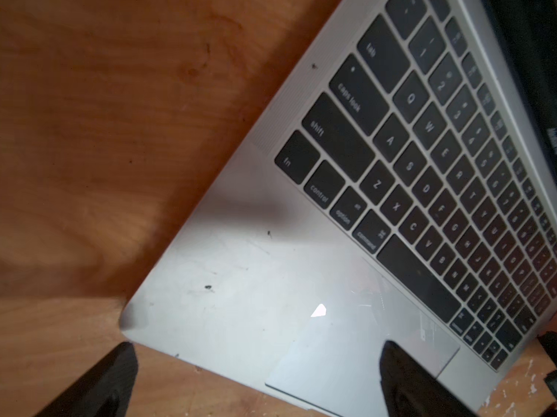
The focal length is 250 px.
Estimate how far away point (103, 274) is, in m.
0.105
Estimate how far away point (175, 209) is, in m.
0.107
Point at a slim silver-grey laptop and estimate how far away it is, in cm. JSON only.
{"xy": [379, 220], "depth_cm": 13.3}
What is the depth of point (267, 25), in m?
0.099
